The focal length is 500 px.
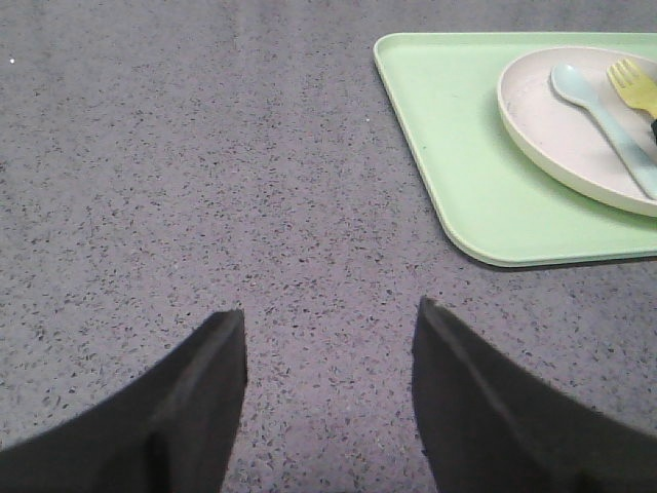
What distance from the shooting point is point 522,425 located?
0.231 feet

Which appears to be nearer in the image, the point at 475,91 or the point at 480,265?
the point at 480,265

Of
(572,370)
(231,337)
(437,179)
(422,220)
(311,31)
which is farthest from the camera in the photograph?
(311,31)

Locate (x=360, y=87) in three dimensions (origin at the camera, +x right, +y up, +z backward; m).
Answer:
(0.026, 0.113, -0.420)

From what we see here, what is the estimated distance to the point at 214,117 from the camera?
1.234 feet

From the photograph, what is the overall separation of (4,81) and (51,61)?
4.1cm

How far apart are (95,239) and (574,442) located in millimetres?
278

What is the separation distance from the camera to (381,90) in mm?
418

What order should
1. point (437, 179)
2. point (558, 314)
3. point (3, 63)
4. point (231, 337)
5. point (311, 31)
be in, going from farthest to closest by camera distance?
point (311, 31) → point (3, 63) → point (437, 179) → point (558, 314) → point (231, 337)

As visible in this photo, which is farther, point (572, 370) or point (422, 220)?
point (422, 220)

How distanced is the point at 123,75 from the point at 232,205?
0.173 m

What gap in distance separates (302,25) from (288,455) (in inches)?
15.55

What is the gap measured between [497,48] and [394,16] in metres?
0.109

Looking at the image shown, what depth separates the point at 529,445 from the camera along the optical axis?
66 millimetres

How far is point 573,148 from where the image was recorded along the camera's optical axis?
37.7cm

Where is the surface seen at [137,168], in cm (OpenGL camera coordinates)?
(-12.6, 3.6, -33.2)

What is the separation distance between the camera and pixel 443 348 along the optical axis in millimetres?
99

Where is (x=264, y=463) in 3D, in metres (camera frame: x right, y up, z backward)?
(-0.028, -0.102, -0.215)

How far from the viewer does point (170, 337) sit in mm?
251

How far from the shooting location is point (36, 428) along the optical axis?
0.713 feet

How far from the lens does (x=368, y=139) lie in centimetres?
37.3

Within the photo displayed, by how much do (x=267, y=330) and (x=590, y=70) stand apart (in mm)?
364

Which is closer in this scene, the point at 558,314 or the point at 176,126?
the point at 558,314
